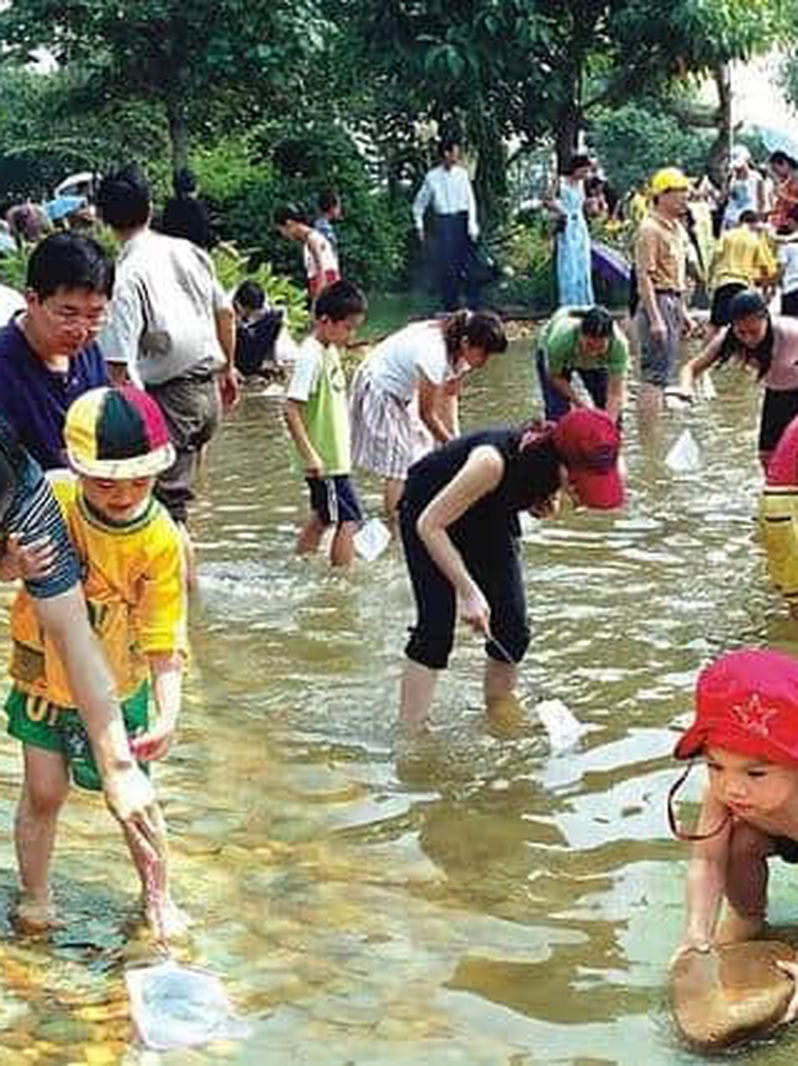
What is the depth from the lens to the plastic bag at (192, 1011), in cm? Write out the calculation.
Opposite edges: (129, 1011), (236, 1011)
True span across the line of sight ≈ 23.5 cm
Span in pixels = 236 - 129 = 107 px
Focal length ≈ 1660 px
Distance from the camera = focal length × true span / span in pixels = 1660 × 23.5 / 107 = 364.6 cm
